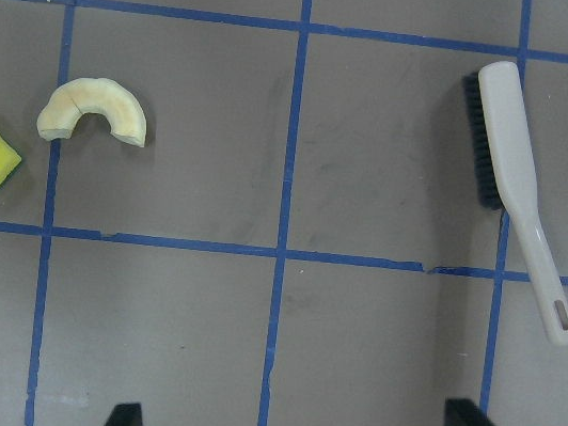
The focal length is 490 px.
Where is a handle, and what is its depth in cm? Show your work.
Location: (556, 317)
Opposite edges: (528, 220), (565, 344)
Size in pixels = √((565 - 528)² + (344 - 220)²) = 129 px
Real size ≈ 12.5 cm
Distance = focal length · real size / size in pixels = 490 · 12.5 / 129 = 47.5 cm
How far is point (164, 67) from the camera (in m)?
0.52
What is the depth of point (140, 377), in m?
0.53
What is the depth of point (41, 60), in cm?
51.4
